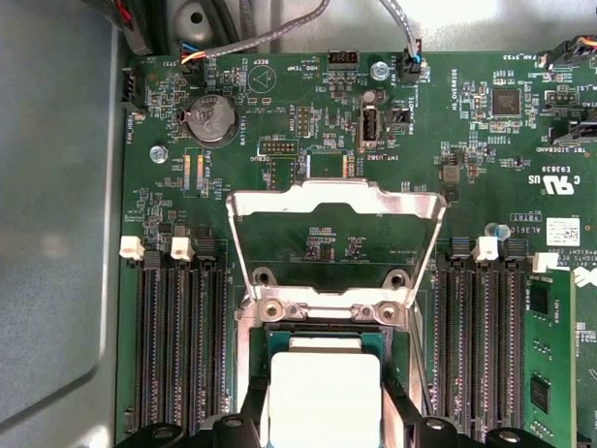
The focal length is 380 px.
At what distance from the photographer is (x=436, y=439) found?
0.093 meters

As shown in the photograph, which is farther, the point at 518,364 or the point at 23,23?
the point at 518,364

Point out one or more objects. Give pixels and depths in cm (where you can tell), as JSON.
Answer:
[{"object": "cpu cover", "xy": [332, 196]}, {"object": "green motherboard", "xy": [280, 107], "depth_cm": 16.5}]

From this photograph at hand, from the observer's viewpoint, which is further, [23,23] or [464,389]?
[464,389]

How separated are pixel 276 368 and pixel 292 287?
0.032 metres

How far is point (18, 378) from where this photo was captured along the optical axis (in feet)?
0.376

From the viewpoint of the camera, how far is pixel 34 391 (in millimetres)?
121

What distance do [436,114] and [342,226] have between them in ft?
0.200

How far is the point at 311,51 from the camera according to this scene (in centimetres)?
17.8

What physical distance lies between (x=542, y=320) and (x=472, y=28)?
131 millimetres

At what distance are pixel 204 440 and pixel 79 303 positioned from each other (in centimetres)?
7.7

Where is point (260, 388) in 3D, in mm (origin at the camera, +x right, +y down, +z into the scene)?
(-14, 58, 135)

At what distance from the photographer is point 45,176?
0.411 ft

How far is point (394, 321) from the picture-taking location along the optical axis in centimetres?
15.1

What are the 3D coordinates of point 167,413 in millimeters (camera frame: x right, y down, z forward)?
(-55, 80, 160)

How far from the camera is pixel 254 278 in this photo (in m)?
0.161

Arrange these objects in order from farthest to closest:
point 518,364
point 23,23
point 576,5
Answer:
point 576,5
point 518,364
point 23,23

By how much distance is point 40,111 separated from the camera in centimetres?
12.2
